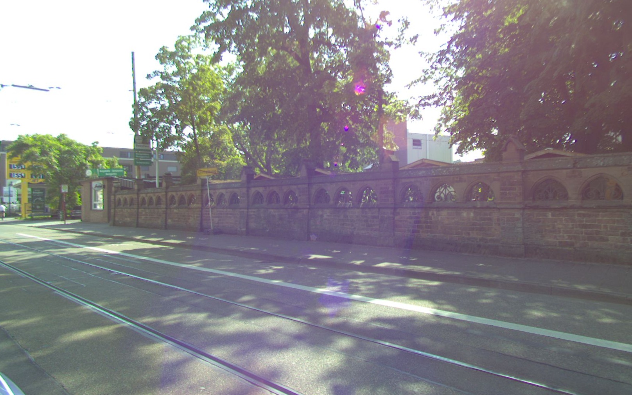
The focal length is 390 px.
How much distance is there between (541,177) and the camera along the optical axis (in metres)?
8.93

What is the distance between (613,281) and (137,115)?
73.2 feet

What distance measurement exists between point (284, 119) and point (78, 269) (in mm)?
11724

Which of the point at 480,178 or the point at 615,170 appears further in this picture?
the point at 480,178

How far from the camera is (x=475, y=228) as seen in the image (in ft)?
32.5

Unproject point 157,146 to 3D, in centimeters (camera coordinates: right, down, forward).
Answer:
(-940, -293, 2319)

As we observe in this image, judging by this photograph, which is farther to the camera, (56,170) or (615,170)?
(56,170)

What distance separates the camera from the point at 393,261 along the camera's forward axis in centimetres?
961

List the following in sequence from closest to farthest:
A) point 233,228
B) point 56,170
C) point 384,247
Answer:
point 384,247 → point 233,228 → point 56,170

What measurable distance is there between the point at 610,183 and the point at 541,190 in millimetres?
1880

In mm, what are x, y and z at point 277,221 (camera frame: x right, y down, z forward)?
(-1484, 915, 14978)

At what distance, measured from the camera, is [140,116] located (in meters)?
22.3

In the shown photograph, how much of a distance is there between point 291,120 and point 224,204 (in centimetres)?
548

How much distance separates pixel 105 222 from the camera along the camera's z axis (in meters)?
29.6

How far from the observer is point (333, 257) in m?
10.4

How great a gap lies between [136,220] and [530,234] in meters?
21.1

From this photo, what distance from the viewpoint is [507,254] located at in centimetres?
922

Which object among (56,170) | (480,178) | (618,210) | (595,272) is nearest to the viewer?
(595,272)

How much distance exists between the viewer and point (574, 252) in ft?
27.6

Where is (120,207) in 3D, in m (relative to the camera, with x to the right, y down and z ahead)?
(-12.85, 0.62, 25.71)

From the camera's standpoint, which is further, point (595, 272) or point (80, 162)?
point (80, 162)

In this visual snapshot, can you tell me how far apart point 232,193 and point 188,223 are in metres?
3.79

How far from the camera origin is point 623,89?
31.8ft
